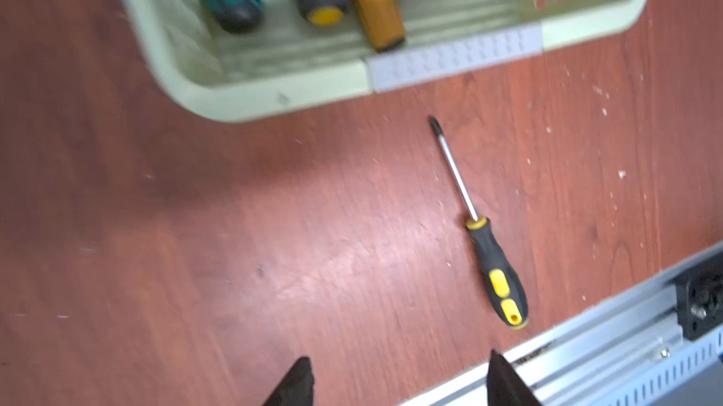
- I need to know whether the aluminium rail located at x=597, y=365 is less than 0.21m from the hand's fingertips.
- no
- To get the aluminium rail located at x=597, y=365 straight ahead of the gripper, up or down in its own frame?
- down
